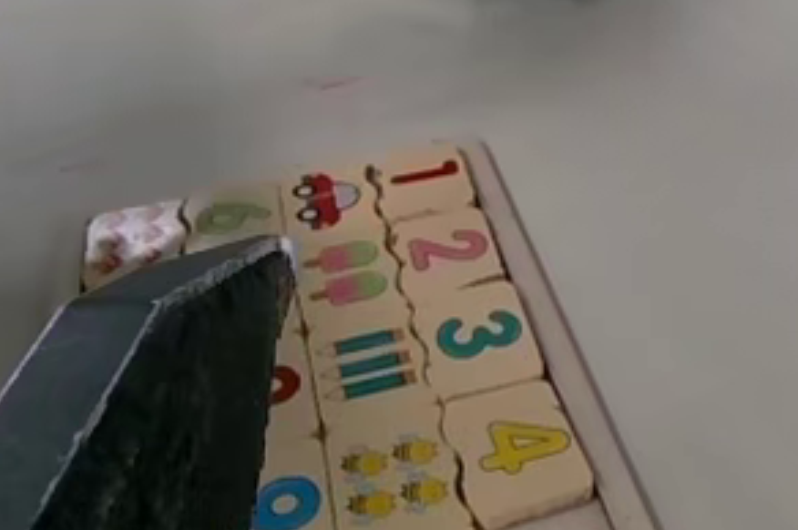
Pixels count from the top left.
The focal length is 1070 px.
- Can I get the width of the small wooden tile at pixel x=479, y=337 in centimeters? Round it. Don't use digits.
- three centimetres
- Estimate the camera's range to the small wooden tile at pixel x=479, y=337. [centimeters] Round it. Don't use digits.
- twenty-seven centimetres
